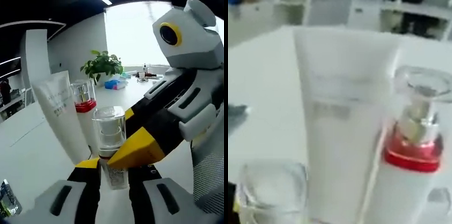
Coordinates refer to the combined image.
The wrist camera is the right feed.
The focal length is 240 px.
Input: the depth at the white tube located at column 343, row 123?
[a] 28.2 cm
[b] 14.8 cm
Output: [b] 14.8 cm
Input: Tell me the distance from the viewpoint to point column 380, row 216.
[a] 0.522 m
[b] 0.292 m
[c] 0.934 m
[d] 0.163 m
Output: [d] 0.163 m
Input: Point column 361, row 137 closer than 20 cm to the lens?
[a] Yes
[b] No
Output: [a] Yes
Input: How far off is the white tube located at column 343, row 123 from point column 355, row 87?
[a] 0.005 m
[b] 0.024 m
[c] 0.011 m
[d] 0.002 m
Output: [b] 0.024 m
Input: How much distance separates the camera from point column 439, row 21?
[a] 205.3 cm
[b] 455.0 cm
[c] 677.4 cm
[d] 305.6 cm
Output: [d] 305.6 cm
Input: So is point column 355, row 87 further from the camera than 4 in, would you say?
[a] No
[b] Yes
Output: [b] Yes
